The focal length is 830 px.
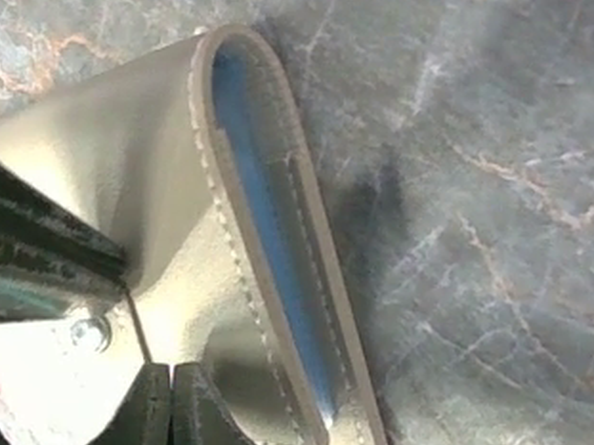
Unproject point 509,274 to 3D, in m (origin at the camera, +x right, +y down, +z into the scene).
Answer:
(0.029, 0.007, 0.120)

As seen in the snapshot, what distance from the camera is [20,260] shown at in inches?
4.76

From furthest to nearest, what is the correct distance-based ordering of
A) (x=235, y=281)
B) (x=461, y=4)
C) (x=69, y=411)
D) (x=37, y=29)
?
(x=69, y=411) → (x=37, y=29) → (x=235, y=281) → (x=461, y=4)

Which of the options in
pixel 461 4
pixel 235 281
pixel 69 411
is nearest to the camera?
pixel 461 4

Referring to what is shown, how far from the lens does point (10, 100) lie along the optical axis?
7.74 inches

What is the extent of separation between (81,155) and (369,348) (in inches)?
2.48

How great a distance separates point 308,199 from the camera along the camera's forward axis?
0.137 m

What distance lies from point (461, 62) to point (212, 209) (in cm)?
4.2

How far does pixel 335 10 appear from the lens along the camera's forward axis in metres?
0.126

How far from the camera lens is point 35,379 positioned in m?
0.230

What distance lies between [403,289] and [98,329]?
0.066 m

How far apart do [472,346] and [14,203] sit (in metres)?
0.073

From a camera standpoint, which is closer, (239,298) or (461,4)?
(461,4)

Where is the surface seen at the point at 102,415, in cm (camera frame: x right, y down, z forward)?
(-5.0, 4.9, 20.3)

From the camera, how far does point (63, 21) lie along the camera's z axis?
172 mm

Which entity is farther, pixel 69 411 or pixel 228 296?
pixel 69 411

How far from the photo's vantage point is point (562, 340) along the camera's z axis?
117 mm

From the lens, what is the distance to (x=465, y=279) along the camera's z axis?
125mm

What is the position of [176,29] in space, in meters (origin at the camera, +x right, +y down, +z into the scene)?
(-0.022, -0.034, 0.149)

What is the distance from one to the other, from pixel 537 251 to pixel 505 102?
20 mm

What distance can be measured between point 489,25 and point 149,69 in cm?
5.3

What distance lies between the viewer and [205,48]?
12.6 cm
